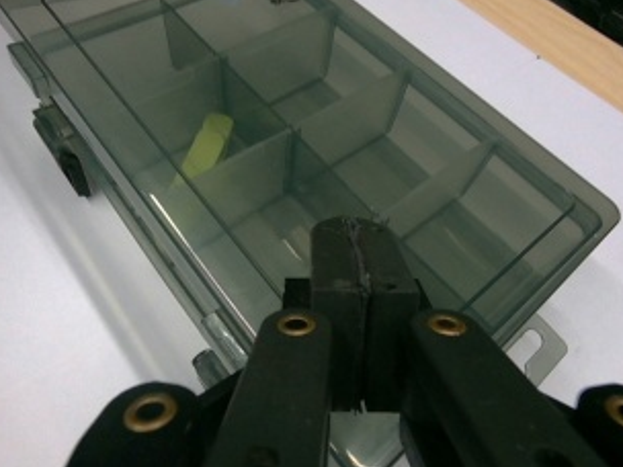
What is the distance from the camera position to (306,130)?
169mm

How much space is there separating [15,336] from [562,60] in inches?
14.03

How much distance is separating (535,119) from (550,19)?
5.73 inches

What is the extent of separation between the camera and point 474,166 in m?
0.181

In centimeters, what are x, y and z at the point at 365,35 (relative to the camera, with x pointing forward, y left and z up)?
(20.1, -2.5, 9.0)

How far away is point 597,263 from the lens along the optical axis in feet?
0.652

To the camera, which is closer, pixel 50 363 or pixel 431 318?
pixel 431 318

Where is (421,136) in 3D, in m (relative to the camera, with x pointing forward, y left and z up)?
(0.209, -0.051, 0.046)

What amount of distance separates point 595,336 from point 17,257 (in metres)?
0.233

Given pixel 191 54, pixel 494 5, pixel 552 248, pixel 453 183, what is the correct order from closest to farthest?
pixel 552 248
pixel 453 183
pixel 191 54
pixel 494 5

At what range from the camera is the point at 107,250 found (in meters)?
0.178

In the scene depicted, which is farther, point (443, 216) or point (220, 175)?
point (443, 216)

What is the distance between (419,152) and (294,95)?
0.071 metres

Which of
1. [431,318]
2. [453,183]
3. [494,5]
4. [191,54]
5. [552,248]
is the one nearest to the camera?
[431,318]

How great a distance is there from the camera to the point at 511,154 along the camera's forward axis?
6.77 inches

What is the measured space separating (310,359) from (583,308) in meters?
0.168

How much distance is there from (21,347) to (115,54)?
128 millimetres

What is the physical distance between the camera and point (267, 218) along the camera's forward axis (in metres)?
0.191

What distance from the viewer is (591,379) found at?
172 millimetres

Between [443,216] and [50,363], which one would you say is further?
[443,216]

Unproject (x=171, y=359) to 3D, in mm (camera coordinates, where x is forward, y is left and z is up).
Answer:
(159, 50, -45)

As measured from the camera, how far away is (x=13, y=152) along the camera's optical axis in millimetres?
197

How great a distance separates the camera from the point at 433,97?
0.189 metres
